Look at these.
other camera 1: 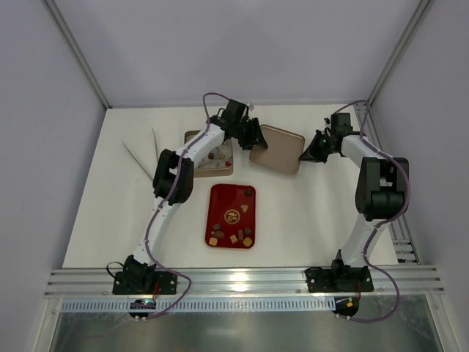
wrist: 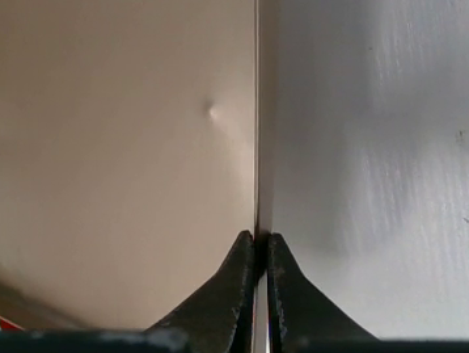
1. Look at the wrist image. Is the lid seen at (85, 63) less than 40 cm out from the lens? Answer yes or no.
Yes.
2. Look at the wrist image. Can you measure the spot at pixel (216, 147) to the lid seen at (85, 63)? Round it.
5 cm.
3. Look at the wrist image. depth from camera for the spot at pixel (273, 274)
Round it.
11 cm.
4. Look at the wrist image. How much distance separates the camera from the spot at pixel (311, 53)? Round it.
17 cm.
